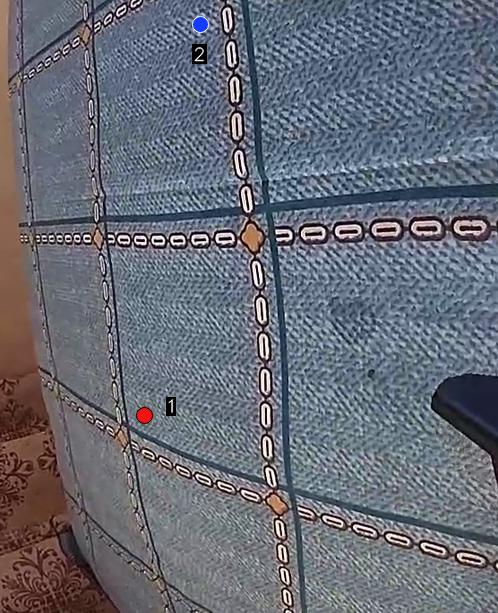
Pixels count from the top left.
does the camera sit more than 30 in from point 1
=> No
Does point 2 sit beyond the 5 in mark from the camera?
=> Yes
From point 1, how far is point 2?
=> 8.5 in
